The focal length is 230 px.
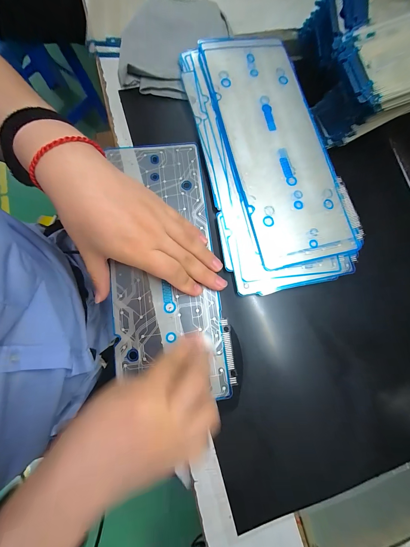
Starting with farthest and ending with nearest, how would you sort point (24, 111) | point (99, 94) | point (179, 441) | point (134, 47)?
point (99, 94) → point (134, 47) → point (24, 111) → point (179, 441)

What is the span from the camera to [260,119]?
0.274m

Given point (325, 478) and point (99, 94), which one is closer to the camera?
point (325, 478)

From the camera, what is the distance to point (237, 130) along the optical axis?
0.872 feet

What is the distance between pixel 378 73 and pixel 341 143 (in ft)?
0.212

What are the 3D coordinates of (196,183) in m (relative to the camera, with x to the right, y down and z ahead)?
(-0.009, -0.104, 0.264)

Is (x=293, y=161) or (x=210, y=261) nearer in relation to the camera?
(x=210, y=261)

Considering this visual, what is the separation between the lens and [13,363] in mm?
247

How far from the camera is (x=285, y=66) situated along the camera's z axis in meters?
0.287

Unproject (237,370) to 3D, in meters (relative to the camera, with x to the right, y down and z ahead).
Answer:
(0.032, 0.095, 0.225)

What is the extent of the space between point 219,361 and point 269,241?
0.434ft

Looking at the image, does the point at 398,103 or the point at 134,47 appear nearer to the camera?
the point at 398,103

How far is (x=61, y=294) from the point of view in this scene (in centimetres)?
29.8

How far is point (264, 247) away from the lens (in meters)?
0.238

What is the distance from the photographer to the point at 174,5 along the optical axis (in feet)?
1.009

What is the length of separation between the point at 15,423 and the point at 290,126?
45.5 cm

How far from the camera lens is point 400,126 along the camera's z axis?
0.288 meters

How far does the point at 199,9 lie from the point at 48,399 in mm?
547

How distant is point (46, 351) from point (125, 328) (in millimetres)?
119

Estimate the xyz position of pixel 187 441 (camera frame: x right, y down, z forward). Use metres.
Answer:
(-0.013, 0.120, 0.164)

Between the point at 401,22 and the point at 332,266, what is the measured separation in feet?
0.841

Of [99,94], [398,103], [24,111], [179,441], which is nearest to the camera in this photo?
[179,441]

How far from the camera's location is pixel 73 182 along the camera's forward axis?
7.18 inches
